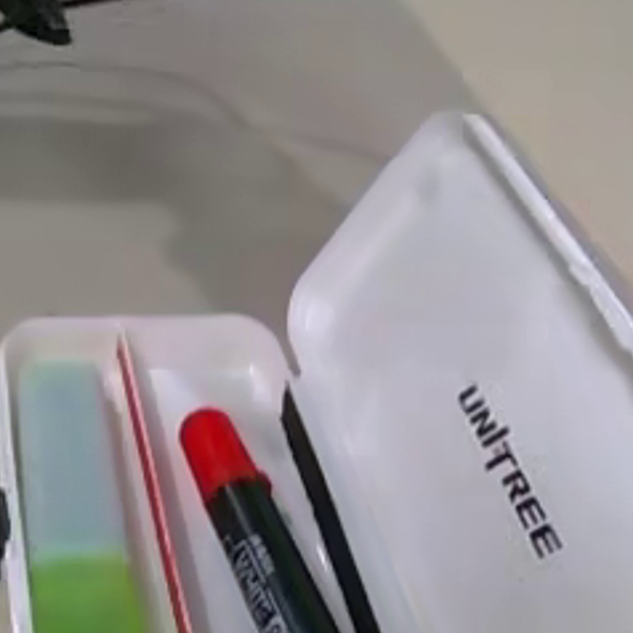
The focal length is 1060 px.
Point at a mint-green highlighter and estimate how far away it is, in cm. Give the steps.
Position in the image: (89, 607)
Opposite edges: (26, 540), (123, 528)
Size in pixels = sqrt((123 - 26)**2 + (540 - 528)**2) = 98 px
Real size ~ 2.5 cm
Distance from the camera = focal length * real size / size in pixels = 1060 * 2.5 / 98 = 27.0 cm
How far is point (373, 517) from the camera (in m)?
0.285
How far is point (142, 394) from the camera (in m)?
0.326
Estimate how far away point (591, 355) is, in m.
0.234
